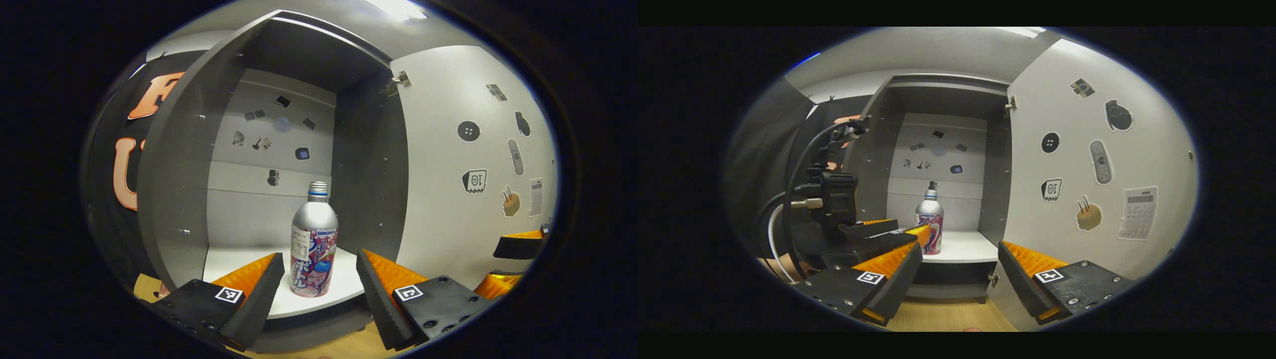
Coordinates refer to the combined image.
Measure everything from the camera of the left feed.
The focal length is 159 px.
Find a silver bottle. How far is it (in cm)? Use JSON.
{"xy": [314, 239], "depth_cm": 18.9}
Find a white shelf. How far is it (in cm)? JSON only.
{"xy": [234, 259], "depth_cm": 28.4}
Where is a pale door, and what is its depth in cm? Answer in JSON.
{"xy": [448, 165], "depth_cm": 20.2}
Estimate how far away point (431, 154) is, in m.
0.232
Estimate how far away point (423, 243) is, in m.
0.218
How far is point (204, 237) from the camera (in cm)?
27.9
